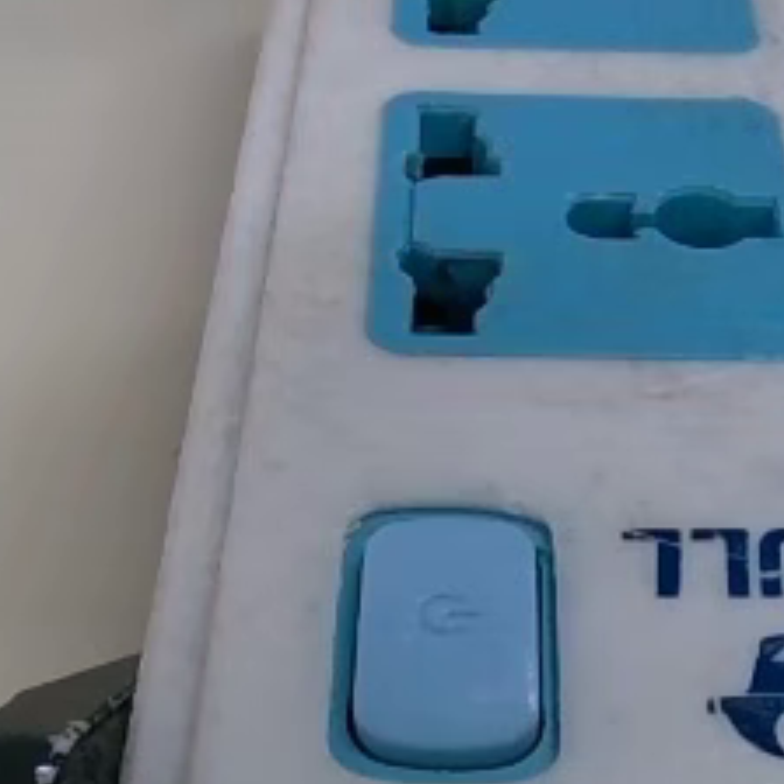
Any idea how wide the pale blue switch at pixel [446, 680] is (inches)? 0.4 inches
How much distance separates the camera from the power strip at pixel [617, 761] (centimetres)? The camera is 7.6 centimetres from the power strip at pixel [617, 761].
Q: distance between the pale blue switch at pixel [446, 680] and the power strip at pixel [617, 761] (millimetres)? approx 11 millimetres
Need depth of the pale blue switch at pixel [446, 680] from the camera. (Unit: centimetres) Approximately 7.8 centimetres.
